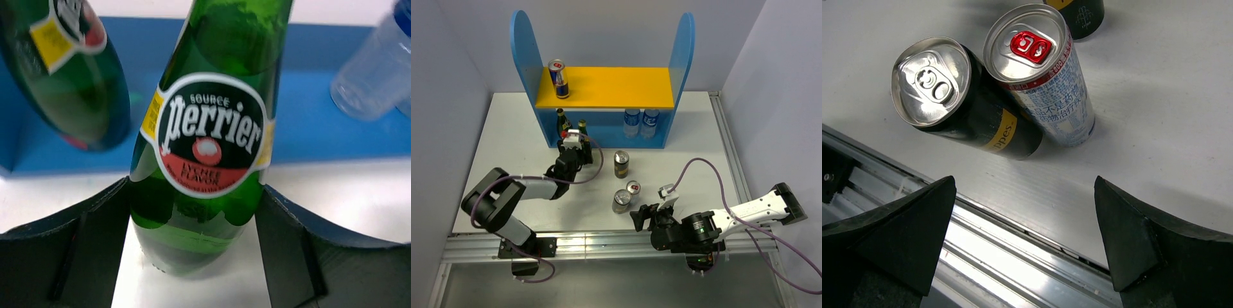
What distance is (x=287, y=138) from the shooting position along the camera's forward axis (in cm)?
25.8

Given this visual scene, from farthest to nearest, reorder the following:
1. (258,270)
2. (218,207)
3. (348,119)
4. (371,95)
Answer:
(348,119)
(371,95)
(258,270)
(218,207)

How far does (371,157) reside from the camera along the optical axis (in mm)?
262

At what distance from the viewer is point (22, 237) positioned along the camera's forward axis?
63 millimetres

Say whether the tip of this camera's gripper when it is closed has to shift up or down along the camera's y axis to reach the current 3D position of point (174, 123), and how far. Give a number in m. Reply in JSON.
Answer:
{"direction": "up", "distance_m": 0.030}

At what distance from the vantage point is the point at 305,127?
266 millimetres

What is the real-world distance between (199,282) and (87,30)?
192 millimetres

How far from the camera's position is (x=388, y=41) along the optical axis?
0.210 meters

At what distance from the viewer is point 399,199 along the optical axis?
9.81 inches

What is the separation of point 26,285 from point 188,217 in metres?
0.063

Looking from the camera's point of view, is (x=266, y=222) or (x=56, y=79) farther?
(x=56, y=79)

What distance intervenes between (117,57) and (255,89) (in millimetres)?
123

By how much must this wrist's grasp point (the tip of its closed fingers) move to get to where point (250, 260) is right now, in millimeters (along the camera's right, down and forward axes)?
(44, 70, 61)

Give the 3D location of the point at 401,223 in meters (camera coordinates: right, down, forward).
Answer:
(0.189, 0.065, 0.238)

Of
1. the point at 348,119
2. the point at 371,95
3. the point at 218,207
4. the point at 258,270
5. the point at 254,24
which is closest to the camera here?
the point at 254,24

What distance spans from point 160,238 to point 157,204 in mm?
23

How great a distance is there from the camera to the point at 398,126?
28.0cm

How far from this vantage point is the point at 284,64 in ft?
0.997

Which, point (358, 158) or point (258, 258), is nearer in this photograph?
point (258, 258)

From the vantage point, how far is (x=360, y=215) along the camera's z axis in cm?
23.8

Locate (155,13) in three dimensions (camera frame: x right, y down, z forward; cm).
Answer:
(-6.3, -18.3, 32.1)

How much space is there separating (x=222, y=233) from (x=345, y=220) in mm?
169

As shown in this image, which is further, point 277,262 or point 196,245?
point 196,245

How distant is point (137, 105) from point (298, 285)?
22.1 centimetres

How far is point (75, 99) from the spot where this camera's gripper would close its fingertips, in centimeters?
9.5

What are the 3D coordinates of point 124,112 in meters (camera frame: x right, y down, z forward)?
(-0.066, -0.036, 0.208)

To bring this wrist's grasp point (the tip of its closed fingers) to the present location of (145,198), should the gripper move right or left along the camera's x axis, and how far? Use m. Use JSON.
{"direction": "left", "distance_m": 0.021}
